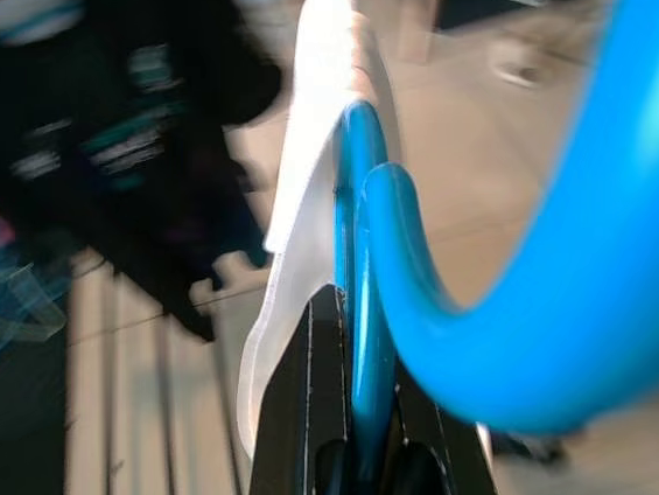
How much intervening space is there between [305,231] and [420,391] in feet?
0.21

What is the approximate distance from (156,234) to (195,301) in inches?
6.62

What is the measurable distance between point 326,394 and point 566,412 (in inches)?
1.24

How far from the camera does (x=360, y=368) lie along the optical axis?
0.07 meters

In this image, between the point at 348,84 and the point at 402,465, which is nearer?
the point at 402,465

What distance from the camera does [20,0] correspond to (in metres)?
0.43

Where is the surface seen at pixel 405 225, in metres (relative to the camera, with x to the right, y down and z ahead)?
(0.011, -0.003, 0.068)

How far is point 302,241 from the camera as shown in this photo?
123 mm

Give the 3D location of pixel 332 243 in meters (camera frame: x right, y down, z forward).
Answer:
(0.000, -0.001, 0.121)

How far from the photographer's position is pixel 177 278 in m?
0.81

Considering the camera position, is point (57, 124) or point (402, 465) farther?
point (57, 124)

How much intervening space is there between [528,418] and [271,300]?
0.288 feet

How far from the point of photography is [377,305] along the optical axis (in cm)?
6.9

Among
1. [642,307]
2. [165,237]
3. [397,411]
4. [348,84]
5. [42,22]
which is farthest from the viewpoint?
[165,237]

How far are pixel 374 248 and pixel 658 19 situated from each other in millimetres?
41

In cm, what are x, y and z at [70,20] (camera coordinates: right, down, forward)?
(-26.9, -23.6, 46.8)

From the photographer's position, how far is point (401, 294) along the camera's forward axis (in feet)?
0.20

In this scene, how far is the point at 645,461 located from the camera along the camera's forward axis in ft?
2.89

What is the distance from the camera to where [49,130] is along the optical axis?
50.2 centimetres

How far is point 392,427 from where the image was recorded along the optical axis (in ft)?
0.23

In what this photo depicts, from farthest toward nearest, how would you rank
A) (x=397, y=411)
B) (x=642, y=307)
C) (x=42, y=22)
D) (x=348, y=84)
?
(x=42, y=22)
(x=348, y=84)
(x=397, y=411)
(x=642, y=307)

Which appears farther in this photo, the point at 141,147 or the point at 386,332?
the point at 141,147

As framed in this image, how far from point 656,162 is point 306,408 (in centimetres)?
5.2
